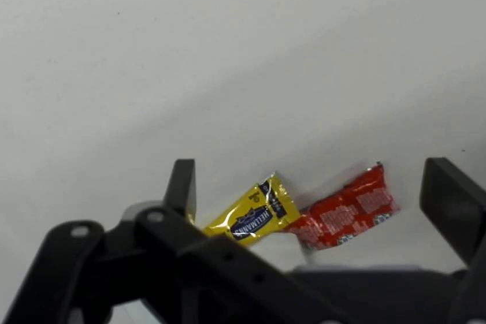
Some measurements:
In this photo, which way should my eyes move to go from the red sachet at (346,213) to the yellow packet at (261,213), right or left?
left
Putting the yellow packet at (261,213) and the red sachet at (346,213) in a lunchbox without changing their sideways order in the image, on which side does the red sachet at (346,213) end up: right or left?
right
